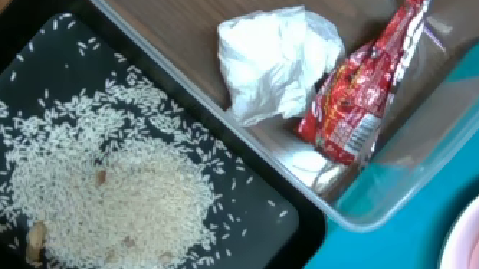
[request] To find the red wrapper in a copy of this photo flipped top-to-bottom, should you look on the left or right?
[reply] right
[request] Suppose the wrist-camera picture is spun 180 degrees. Of the red wrapper or the white tissue, which ends up closer to the image's bottom?
[reply] the white tissue
